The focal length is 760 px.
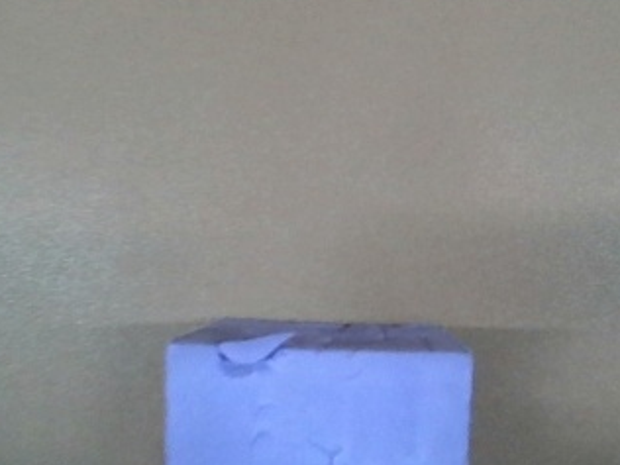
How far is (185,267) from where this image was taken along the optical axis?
0.215 metres

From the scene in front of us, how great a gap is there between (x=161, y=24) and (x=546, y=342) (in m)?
0.140

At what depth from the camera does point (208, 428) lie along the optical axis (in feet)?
0.504

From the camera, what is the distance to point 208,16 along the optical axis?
217 mm

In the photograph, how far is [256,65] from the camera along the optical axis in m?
0.215

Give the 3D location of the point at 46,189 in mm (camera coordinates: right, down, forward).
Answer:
(-74, -12, 219)

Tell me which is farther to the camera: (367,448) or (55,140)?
(55,140)

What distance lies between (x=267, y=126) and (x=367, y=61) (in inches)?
1.31

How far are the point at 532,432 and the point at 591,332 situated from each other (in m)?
0.032

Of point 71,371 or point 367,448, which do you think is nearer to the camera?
point 367,448

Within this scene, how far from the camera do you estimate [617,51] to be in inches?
8.12

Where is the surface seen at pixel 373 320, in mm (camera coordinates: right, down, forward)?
(18, 24, 210)

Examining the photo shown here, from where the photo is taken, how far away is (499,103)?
0.209m

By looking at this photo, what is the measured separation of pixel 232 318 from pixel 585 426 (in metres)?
0.101

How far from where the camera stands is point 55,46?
0.724 feet

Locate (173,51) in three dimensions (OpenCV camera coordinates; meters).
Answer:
(-0.038, -0.051, 0.218)

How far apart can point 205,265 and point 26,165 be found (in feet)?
0.192

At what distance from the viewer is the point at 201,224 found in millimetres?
215

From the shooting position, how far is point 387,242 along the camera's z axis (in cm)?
21.0

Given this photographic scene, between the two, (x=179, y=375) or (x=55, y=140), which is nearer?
(x=179, y=375)

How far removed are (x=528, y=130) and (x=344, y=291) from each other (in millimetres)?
68
